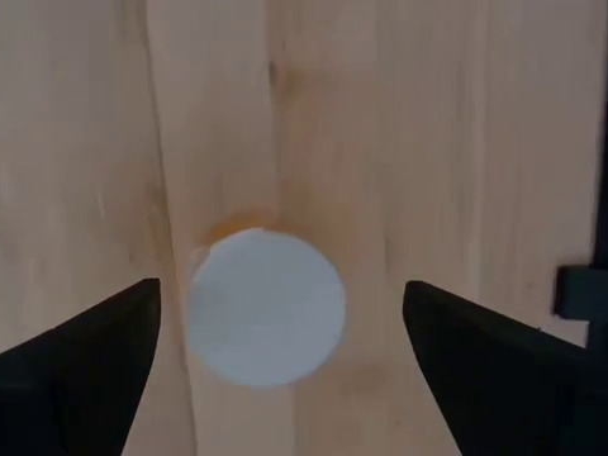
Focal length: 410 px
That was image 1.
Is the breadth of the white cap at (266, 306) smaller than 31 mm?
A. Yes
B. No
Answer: B
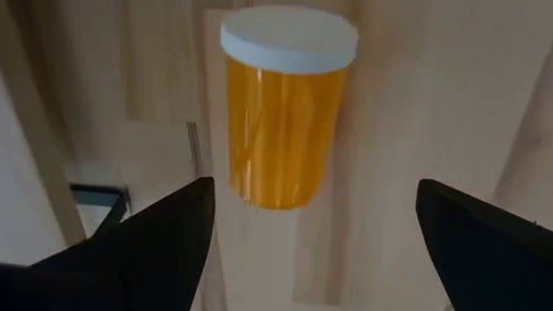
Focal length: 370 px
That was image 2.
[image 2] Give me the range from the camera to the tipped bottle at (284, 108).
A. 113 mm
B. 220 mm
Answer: A
